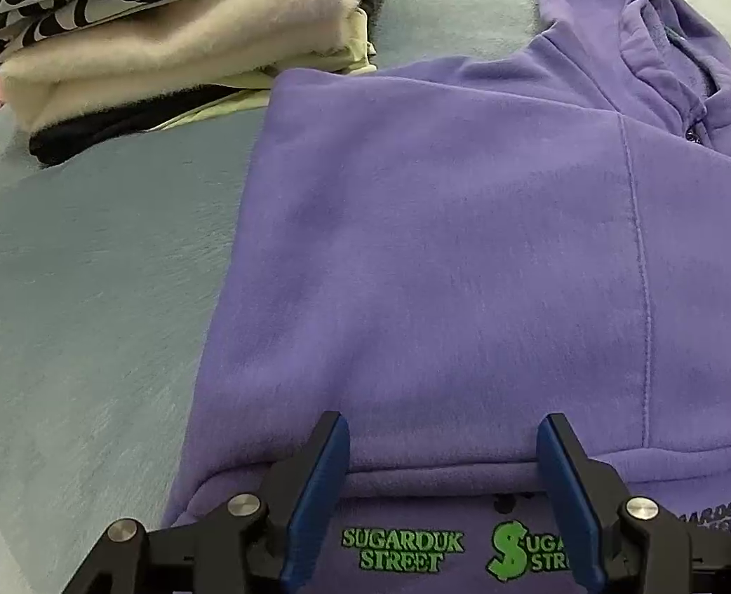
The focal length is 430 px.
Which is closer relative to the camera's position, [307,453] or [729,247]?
[307,453]

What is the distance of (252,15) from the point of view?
0.174 metres

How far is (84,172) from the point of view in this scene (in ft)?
0.667

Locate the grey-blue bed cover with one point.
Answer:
[41,297]

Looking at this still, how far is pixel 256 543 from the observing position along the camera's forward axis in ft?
0.230

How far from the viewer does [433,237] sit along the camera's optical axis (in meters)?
0.138

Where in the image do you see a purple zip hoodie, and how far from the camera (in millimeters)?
(475, 260), 132 millimeters

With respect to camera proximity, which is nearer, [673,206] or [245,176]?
[673,206]

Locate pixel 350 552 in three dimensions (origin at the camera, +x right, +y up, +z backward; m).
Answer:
(-0.007, -0.068, -0.101)

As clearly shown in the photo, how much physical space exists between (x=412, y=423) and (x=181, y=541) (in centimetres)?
6.6

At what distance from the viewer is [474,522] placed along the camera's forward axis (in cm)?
10.1

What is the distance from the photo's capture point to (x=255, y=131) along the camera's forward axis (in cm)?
18.9

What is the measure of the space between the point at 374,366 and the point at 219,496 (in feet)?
0.190

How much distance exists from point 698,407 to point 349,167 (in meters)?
0.147

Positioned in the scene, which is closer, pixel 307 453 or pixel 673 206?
pixel 307 453

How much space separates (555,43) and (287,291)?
0.205 m

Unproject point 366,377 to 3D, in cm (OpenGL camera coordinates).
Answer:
(0.0, -2.2, -11.7)

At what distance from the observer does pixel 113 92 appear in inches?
7.98

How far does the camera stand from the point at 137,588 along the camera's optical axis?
5.4 cm
